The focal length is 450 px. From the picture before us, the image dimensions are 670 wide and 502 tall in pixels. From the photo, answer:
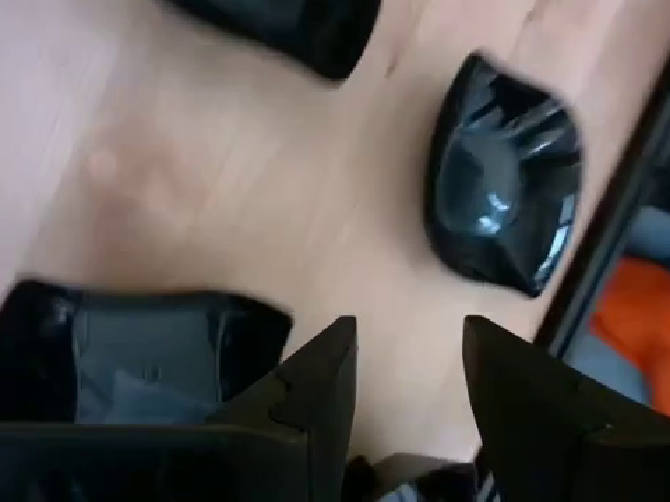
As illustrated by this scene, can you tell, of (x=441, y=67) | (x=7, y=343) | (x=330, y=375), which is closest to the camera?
(x=330, y=375)

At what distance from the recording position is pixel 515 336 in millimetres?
84

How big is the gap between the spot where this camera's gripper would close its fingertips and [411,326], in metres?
0.114

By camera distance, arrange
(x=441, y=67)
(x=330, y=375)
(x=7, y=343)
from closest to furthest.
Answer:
(x=330, y=375) < (x=7, y=343) < (x=441, y=67)

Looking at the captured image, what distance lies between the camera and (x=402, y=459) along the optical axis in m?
0.218

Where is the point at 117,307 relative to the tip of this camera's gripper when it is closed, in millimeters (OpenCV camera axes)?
(-85, -2, 41)

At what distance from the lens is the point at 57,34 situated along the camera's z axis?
0.498 feet

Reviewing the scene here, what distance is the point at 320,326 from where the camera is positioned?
20.3 cm

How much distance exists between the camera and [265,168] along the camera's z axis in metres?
0.182

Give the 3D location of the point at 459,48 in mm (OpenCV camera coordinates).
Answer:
(56, -91, 200)

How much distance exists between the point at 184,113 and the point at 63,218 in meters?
0.056

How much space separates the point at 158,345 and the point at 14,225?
0.065 m

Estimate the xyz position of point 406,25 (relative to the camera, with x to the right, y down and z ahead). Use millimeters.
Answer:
(31, -95, 190)

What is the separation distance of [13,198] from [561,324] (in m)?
0.260

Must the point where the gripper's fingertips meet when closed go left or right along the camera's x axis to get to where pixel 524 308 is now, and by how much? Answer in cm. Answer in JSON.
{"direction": "right", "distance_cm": 8.9}

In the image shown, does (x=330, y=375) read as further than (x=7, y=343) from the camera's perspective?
No

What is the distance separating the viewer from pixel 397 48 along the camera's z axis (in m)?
0.191

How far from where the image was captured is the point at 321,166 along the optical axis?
0.622 feet

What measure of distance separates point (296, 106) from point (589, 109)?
0.158 meters

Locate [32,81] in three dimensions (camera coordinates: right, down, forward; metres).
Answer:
(-0.099, -0.056, 0.152)

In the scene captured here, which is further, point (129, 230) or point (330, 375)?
point (129, 230)

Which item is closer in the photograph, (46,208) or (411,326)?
(46,208)

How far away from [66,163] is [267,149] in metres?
0.070

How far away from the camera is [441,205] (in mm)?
188

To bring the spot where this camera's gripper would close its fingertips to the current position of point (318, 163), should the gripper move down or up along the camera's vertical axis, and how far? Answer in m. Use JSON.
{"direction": "up", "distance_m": 0.056}

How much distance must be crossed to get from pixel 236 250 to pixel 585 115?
0.191 meters

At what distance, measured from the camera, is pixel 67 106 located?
0.513ft
